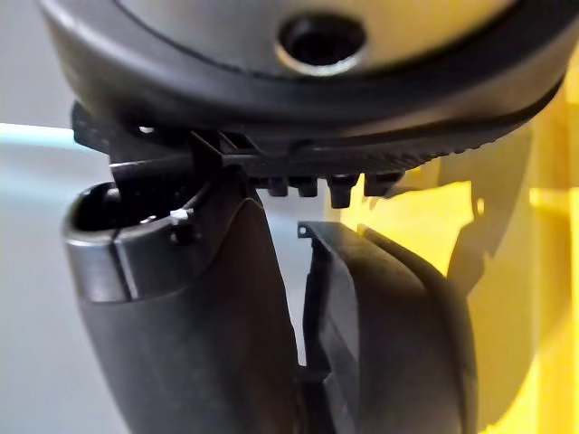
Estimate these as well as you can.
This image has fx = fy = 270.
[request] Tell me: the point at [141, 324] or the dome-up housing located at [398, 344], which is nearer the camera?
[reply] the point at [141, 324]
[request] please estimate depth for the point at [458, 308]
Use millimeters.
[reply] 116 mm
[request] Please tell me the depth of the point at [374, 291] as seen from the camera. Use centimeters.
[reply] 11.8 cm
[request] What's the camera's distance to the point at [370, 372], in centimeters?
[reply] 10.8 cm
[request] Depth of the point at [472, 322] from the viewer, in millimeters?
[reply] 111 mm
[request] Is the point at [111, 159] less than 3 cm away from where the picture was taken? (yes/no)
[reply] no
